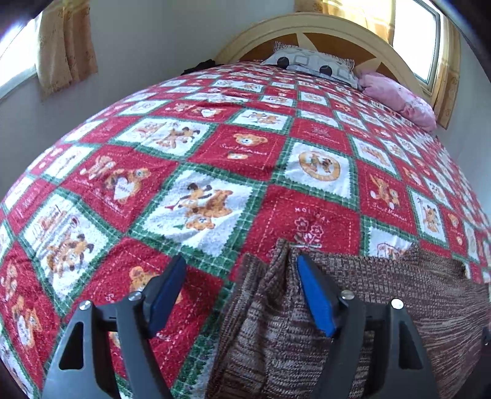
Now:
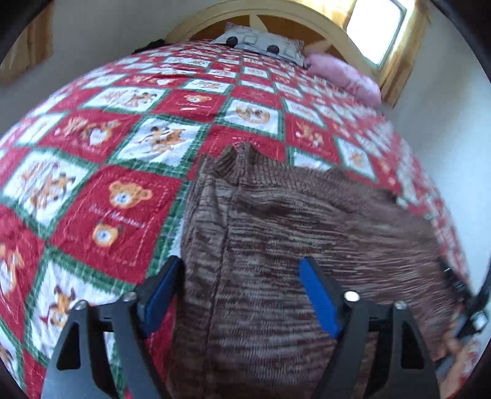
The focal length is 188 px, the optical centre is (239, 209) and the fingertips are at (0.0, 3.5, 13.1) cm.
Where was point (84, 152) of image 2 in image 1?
[106, 210]
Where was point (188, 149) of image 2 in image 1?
[234, 229]
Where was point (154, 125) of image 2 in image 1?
[192, 181]
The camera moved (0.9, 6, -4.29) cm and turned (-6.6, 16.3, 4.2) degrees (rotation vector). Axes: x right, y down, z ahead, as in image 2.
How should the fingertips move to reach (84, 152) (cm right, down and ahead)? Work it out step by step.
In image 1: (106, 210)
Lens distortion: too large to triangulate
Depth by eye ~ 14.5 cm
Right of the camera ~ -16.9 cm
Down from the camera ~ -6.2 cm
Offset = (right, down, depth) - fingertips = (-16.9, -6.2, 14.5) - (0.0, 3.5, 13.1) = (-16.9, -9.7, 1.4) cm
If I closed now, would that point be between the fingertips? no
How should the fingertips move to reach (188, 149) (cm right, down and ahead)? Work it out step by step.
In image 1: (234, 229)
Lens distortion: small
Without the rotation = (234, 229) rotated by (6.6, -16.3, -4.2) degrees = (180, 210)
Parallax in y = 210 - 149 = 61 px
Pixels from centre = 210 - 209 = 1 px
Depth = (focal length * move down - pixels from centre * move ahead) / parallax = (188 * 6 - 1 * (-4.29)) / 61 = (1128 - (-4.29)) / 61 = 1132.29 / 61 = 18.6 cm
Right of the camera ~ -5.4 cm
Down from the camera ~ -6.2 cm
Offset = (right, down, depth) - fingertips = (-5.4, -6.2, 18.6) - (0.0, 3.5, 13.1) = (-5.4, -9.7, 5.5) cm
If I closed now, would that point be between the fingertips? no
